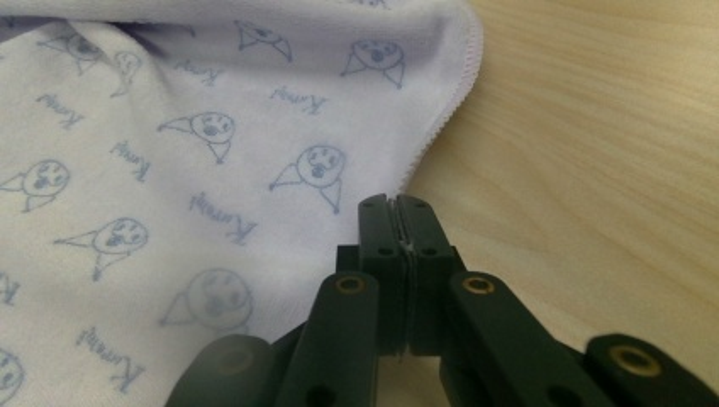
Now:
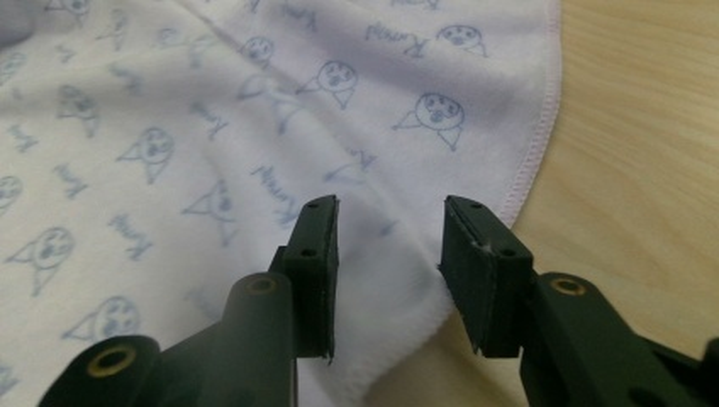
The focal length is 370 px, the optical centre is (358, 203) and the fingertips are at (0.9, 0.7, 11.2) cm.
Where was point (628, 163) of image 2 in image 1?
[517, 134]
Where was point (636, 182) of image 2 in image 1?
[523, 152]
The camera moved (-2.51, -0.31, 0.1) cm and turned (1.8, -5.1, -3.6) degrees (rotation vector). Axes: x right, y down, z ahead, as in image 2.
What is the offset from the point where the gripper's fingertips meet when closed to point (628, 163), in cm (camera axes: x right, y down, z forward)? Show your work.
In image 1: (517, 134)
Lens distortion: small
Without the rotation = (517, 134) rotated by (-1.8, 5.1, 3.6) degrees = (561, 155)
Disparity in x = 561 - 628 = -67 px
Pixels from centre = 561 - 358 = 203 px
Depth = (focal length * move right - pixels from centre * move ahead) / disparity = (370 * (-2.51) - 203 * 0.1) / (-67) = (-928.7 - 20.3) / (-67) = -949 / (-67) = 14.2 cm
Right of the camera = (x - centre x) * depth / focal length = (628 - 358) * 14.2 / 370 = 10.4 cm
Down from the camera = (y - centre y) * depth / focal length = (163 - 203) * 14.2 / 370 = -1.5 cm
From the fingertips = (right, down, depth) - fingertips = (10.4, -1.5, 14.2) - (0.9, 0.7, 11.2) = (9.5, -2.2, 3.0) cm
Between the fingers? no
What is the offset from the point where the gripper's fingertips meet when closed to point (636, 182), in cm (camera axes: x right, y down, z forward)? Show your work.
In image 1: (523, 152)
Lens distortion: small
Without the rotation = (523, 152) rotated by (-1.8, 5.1, 3.6) degrees = (566, 174)
Disparity in x = 566 - 636 = -70 px
Pixels from centre = 566 - 358 = 208 px
Depth = (focal length * move right - pixels from centre * move ahead) / disparity = (370 * (-2.51) - 208 * 0.1) / (-70) = (-928.7 - 20.8) / (-70) = -949.5 / (-70) = 13.6 cm
Right of the camera = (x - centre x) * depth / focal length = (636 - 358) * 13.6 / 370 = 10.2 cm
Down from the camera = (y - centre y) * depth / focal length = (182 - 203) * 13.6 / 370 = -0.8 cm
From the fingertips = (right, down, depth) - fingertips = (10.2, -0.8, 13.6) - (0.9, 0.7, 11.2) = (9.3, -1.5, 2.4) cm
Between the fingers? no
